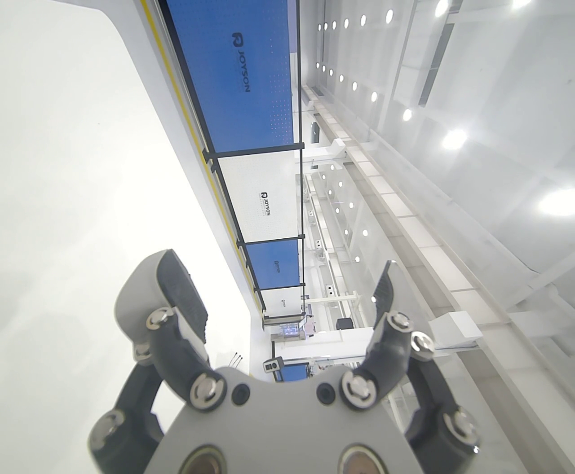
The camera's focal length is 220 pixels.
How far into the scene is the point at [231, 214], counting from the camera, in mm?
Somewhere near 2382 mm.
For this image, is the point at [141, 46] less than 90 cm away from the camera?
no
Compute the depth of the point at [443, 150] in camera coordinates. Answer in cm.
300.3 cm or so.
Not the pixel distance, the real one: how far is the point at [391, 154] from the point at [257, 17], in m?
My estimate is 3.541 m.
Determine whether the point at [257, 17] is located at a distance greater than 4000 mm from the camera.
no
